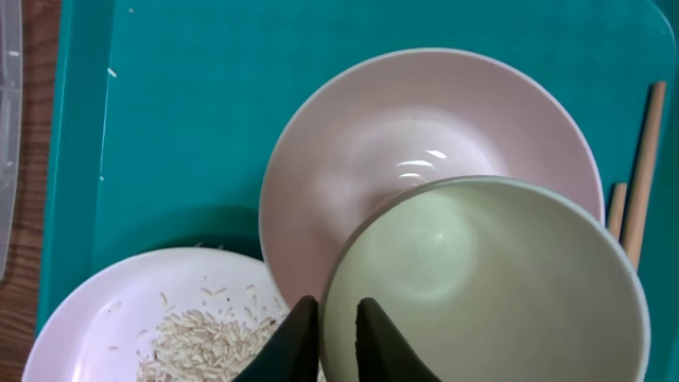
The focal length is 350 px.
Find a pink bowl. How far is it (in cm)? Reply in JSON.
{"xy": [382, 150], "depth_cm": 15.3}
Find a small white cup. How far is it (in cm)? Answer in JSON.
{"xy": [483, 297], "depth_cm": 13.1}
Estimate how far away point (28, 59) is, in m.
0.184
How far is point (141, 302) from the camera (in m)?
0.173
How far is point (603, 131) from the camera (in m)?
0.159
